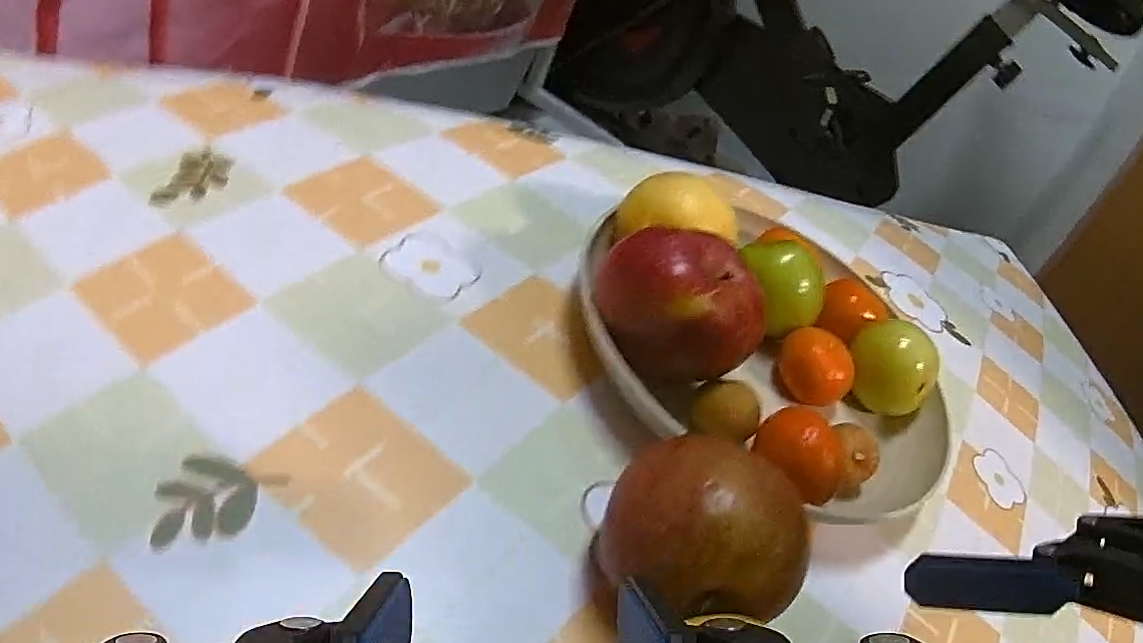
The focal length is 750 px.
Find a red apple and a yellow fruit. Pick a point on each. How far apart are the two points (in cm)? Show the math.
Red apple: at (680, 304), depth ≈ 26.0 cm
Yellow fruit: at (680, 200), depth ≈ 30.9 cm
Difference in the image plane ≈ 5.5 cm
Depth difference = 30.9 - 26.0 = 4.9 cm
Straight-line distance = sqrt(difference in the image plane^2 + depth difference^2) = sqrt(5.5^2 + 4.9^2) = 7.4 cm
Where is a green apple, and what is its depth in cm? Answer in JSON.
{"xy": [786, 272], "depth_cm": 31.6}
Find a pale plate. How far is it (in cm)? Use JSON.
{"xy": [914, 448], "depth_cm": 31.6}
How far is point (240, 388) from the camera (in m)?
0.247
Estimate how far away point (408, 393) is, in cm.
26.7
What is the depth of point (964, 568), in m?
0.200
